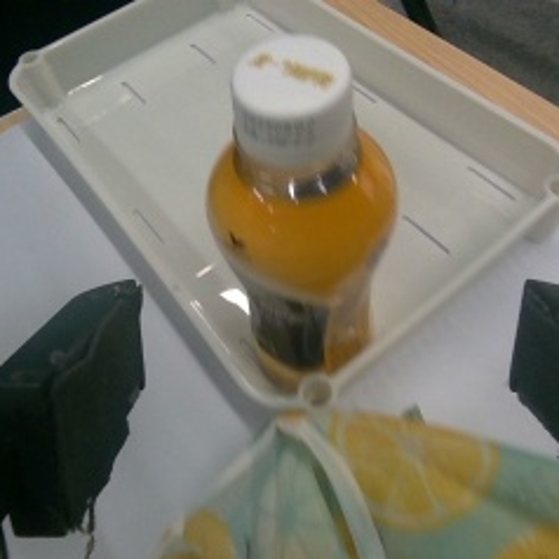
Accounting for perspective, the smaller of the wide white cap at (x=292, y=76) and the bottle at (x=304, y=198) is the wide white cap.
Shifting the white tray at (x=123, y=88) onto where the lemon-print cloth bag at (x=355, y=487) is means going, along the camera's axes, 0.145 m to the right, 0.213 m down and 0.226 m back.
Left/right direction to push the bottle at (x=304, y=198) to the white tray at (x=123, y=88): left.
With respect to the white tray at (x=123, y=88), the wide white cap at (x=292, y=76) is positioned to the right in the frame.
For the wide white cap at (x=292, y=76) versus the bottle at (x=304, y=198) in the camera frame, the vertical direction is up.
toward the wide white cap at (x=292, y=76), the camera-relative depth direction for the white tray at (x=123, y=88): closer
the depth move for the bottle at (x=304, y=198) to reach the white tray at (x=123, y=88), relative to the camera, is farther
